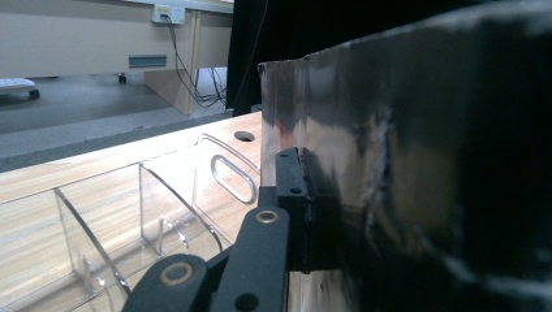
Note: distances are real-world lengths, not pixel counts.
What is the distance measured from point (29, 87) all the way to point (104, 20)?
0.65 metres

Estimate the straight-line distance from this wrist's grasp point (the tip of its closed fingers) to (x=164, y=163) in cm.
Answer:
28.0

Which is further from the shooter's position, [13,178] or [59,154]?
[59,154]

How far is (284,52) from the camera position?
1802mm

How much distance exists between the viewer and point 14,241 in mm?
325

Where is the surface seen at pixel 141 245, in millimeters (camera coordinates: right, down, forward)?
(-176, 116, 366)

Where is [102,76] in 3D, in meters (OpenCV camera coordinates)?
(-1.296, -0.597, 2.086)

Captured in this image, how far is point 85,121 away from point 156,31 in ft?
2.11

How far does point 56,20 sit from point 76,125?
1.820 feet

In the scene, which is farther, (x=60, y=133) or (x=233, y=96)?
(x=233, y=96)

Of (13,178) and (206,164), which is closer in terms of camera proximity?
(206,164)

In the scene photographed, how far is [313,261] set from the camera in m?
0.09

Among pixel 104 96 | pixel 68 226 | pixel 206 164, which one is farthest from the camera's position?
pixel 104 96

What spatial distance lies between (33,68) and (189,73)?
76.9cm

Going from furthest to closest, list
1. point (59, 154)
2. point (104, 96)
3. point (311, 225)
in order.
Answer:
1. point (104, 96)
2. point (59, 154)
3. point (311, 225)

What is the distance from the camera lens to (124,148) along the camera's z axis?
52.5cm

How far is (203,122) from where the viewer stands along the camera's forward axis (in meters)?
1.88

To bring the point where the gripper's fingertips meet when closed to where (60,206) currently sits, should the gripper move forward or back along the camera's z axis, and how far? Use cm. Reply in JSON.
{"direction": "forward", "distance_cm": 14.5}

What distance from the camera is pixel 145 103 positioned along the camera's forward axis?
6.256 feet

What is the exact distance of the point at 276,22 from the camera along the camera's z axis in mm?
1638

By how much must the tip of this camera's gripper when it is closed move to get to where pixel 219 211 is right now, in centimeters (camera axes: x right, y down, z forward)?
(-10.1, 8.1, 33.8)

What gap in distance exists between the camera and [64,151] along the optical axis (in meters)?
1.33

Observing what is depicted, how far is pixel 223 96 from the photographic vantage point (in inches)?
84.54

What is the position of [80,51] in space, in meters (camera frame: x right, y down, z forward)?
(-0.908, -0.486, 1.295)

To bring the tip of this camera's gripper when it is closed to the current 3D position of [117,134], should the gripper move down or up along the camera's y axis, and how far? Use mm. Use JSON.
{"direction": "up", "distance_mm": 126}

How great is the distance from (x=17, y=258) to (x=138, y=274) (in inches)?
5.09

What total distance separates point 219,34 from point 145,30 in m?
0.49
